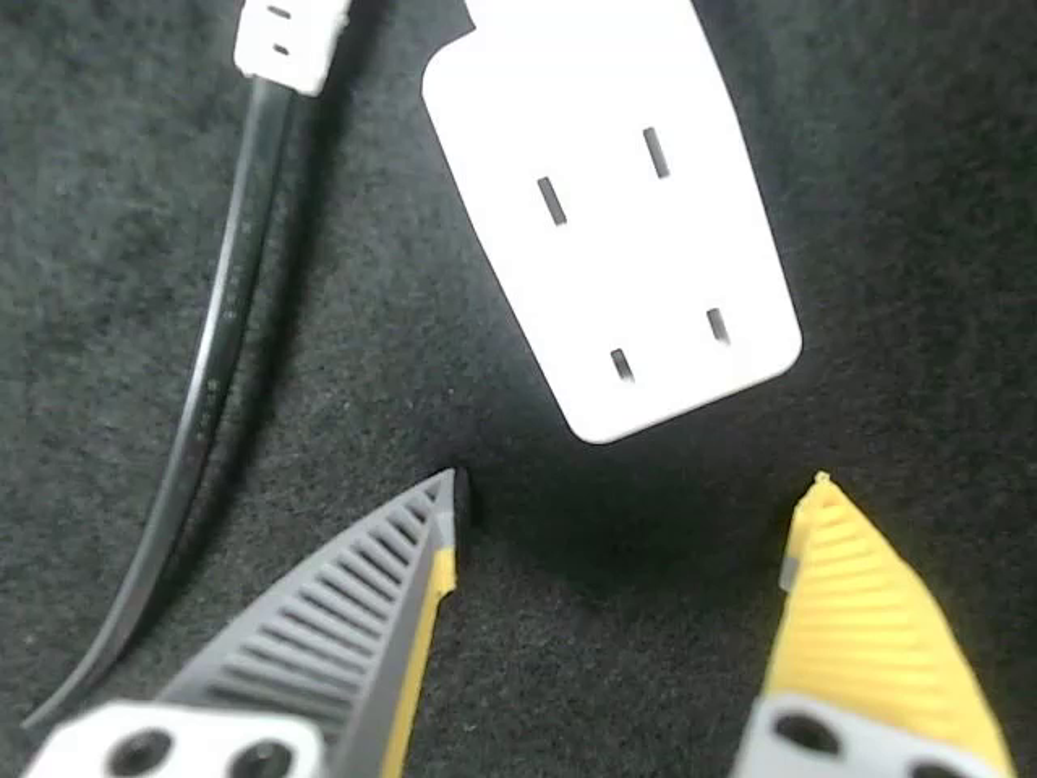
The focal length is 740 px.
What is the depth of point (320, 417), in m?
0.111
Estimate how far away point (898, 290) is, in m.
0.104
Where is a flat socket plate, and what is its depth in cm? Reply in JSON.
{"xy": [624, 243], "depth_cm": 8.2}
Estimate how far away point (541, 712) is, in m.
0.135
